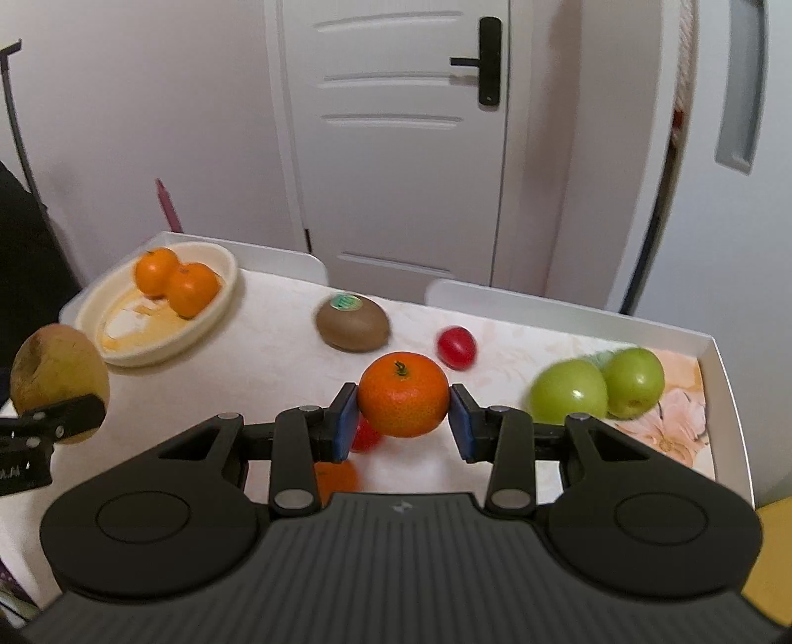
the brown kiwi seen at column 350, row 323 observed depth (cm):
28.0
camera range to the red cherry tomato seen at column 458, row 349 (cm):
26.9
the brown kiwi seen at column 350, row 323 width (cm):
6.2
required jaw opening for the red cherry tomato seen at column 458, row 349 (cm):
3.0
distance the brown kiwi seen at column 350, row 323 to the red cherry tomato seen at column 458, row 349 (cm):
8.3
